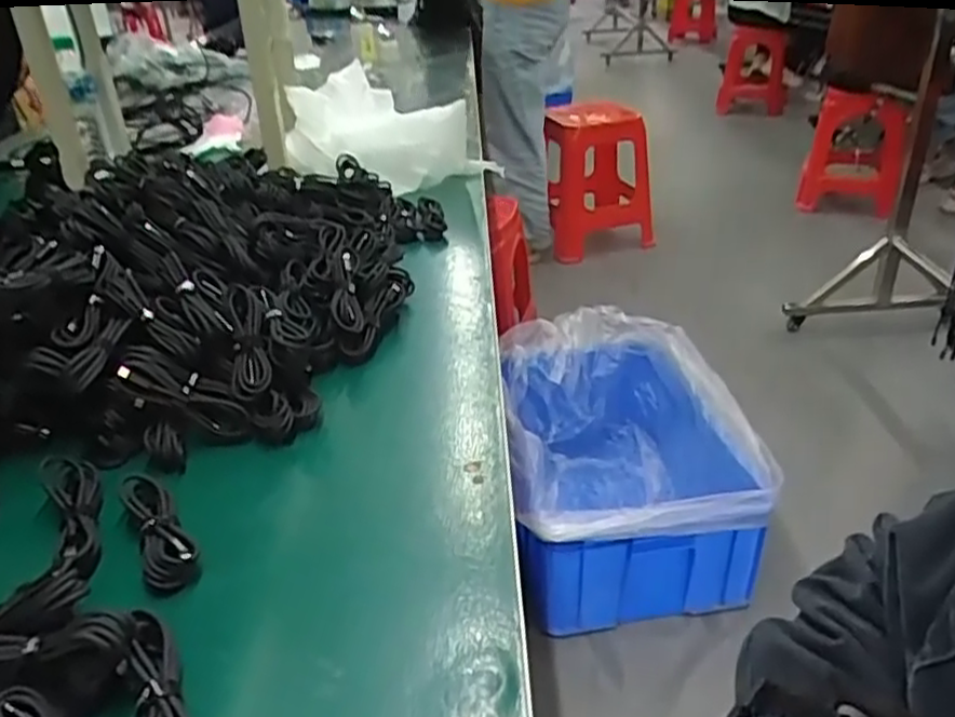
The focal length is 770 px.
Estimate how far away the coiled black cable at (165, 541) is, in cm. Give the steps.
Opposite edges: (140, 474), (173, 593)
Physical size ≈ 8.9 cm
Size in pixels = √((173 - 140)² + (593 - 474)²) = 123 px
Depth = focal length · physical size / size in pixels = 770 · 8.9 / 123 = 55.7 cm
